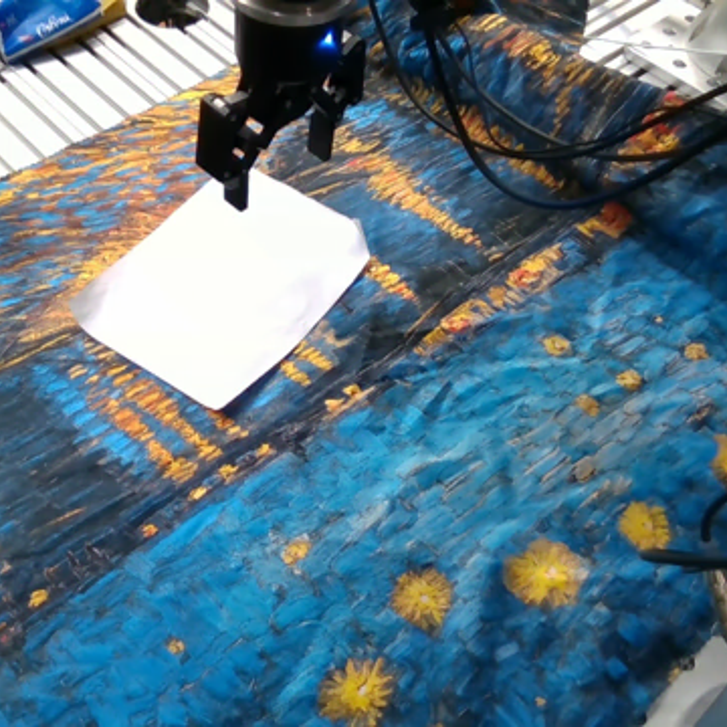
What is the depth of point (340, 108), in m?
0.719
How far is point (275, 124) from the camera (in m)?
0.668
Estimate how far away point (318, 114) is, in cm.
73.5
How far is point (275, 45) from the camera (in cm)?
60.9
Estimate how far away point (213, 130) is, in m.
0.651
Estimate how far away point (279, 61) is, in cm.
61.8
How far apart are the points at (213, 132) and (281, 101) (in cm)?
5.4
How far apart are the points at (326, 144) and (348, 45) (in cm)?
8.4
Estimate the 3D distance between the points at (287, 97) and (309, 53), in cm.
4.5
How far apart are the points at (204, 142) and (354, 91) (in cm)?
13.3
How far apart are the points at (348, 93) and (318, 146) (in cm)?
5.1
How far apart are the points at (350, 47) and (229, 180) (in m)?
0.131
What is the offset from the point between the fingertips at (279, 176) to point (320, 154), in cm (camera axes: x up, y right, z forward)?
2.1, 3.3, 1.6
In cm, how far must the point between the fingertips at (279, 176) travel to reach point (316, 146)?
4.3
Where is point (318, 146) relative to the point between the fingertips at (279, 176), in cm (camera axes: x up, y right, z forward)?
2.7, 3.1, 1.2
